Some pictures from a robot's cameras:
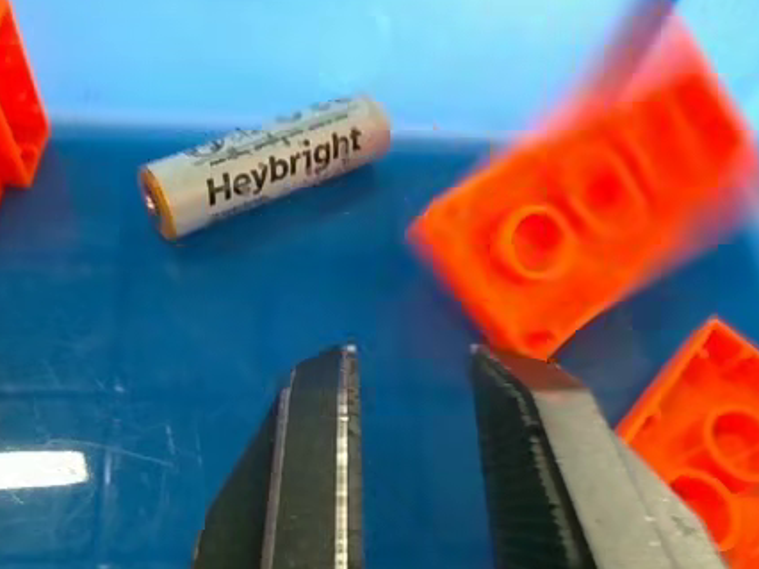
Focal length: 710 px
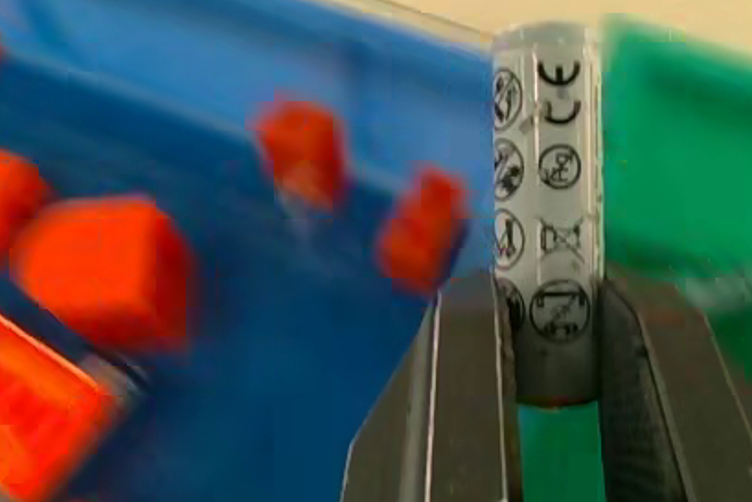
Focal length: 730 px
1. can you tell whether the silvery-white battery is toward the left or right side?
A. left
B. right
B
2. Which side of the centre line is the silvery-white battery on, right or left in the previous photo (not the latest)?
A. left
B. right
A
